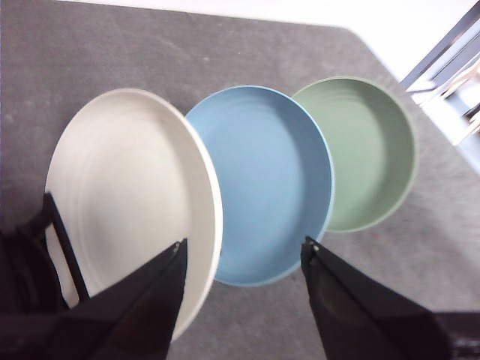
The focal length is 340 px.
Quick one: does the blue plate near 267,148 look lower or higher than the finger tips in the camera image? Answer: higher
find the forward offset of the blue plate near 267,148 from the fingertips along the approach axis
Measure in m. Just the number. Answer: 0.229
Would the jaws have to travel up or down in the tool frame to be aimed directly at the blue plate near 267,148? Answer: down
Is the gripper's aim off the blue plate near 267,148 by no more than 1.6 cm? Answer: no
